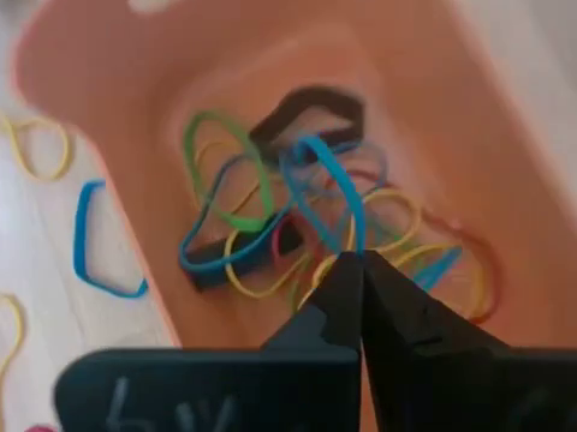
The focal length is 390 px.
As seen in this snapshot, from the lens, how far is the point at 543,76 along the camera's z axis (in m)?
0.178

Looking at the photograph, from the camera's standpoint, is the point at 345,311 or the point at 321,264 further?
the point at 321,264

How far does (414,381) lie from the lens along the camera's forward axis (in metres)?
0.059

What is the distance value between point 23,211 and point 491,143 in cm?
24.7

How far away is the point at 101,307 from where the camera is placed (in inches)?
8.64

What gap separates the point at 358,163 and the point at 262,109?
58mm

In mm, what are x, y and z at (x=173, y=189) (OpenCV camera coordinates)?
(-58, -14, 203)

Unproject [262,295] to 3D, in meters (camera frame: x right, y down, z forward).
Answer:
(-0.012, 0.038, 0.188)

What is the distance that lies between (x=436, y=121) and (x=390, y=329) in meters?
0.120

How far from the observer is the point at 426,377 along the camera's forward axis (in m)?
0.055

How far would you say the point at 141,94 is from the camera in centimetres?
19.4

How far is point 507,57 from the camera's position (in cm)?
18.2

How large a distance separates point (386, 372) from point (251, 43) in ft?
0.578

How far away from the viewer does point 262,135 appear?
0.627 feet

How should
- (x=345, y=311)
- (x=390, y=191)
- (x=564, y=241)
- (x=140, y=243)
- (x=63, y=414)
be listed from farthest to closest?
1. (x=390, y=191)
2. (x=140, y=243)
3. (x=564, y=241)
4. (x=345, y=311)
5. (x=63, y=414)

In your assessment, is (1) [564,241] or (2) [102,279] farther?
(2) [102,279]

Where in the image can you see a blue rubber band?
[323, 168]

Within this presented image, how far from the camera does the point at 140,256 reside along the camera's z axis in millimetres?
160
